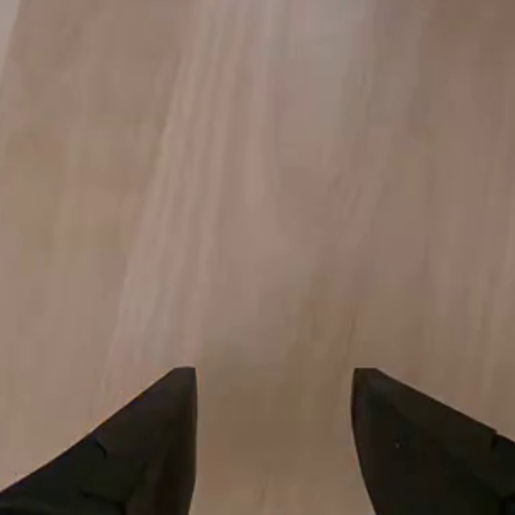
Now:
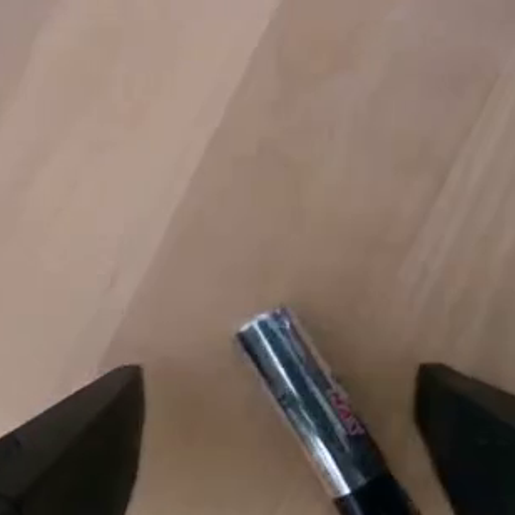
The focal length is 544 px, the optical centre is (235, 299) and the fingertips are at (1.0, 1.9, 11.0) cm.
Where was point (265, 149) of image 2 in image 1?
[26, 135]
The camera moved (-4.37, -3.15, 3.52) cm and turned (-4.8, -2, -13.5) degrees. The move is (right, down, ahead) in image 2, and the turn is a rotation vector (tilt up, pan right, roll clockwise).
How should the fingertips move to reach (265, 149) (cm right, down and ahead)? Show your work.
Same point in image 1: (26, 135)
Lens distortion: small
With the camera's turn undone = (26, 135) rotated by (4.8, 2, 13.5) degrees = (91, 43)
Shift in x = 91 - 265 = -174 px
Pixels from centre = 91 - 235 = -144 px
Depth = (focal length * move right - pixels from centre * move ahead) / shift = (544 * (-4.37) - (-144) * 3.52) / (-174) = (-2377.28 - (-506.88)) / (-174) = -1870.4 / (-174) = 10.7 cm
Right of the camera = (x - centre x) * depth / focal length = (265 - 235) * 10.7 / 544 = 0.6 cm
Down from the camera = (y - centre y) * depth / focal length = (149 - 299) * 10.7 / 544 = -3.0 cm
From the fingertips = (right, down, depth) - fingertips = (0.6, -3.0, 10.7) - (1.0, 1.9, 11.0) = (-0.4, -4.9, -0.3) cm
Would closing now pinch that exact spot? no
